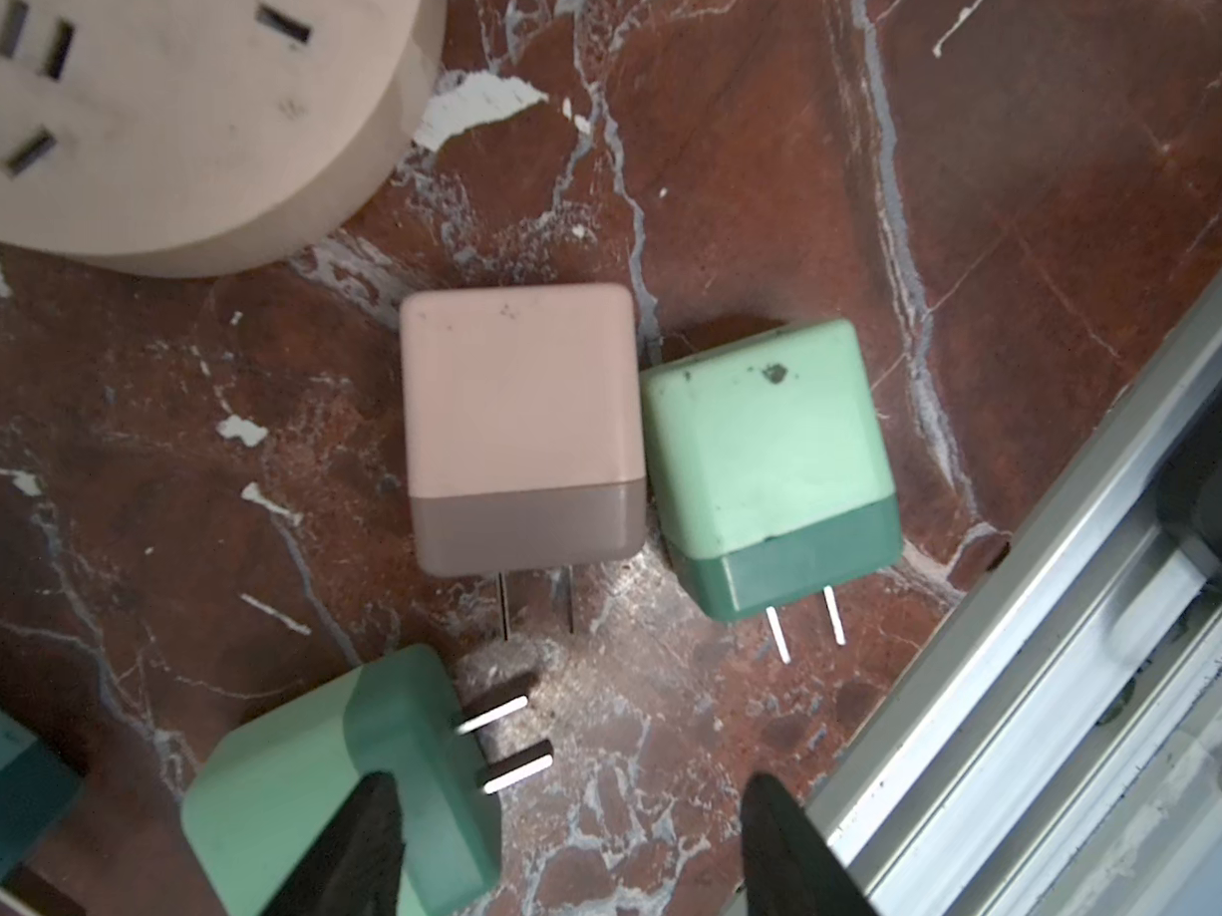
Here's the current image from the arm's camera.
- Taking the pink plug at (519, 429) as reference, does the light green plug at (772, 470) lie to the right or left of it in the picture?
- right
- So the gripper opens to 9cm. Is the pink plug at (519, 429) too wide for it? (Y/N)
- N
